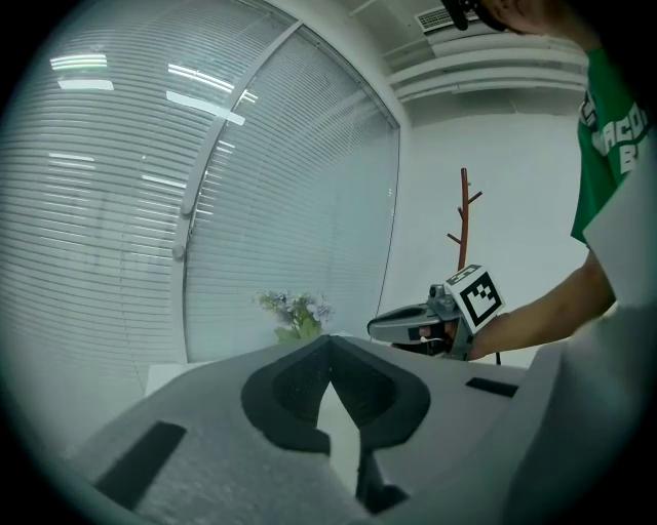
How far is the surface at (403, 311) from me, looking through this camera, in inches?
Around 9.3 inches.
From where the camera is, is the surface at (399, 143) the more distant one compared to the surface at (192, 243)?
yes
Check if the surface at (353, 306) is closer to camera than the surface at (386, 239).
yes
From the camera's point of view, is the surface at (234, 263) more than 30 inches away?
no
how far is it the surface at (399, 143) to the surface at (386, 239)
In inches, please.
About 33.2 inches.
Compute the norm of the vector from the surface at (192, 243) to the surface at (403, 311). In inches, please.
Best guess: 19.7 inches.
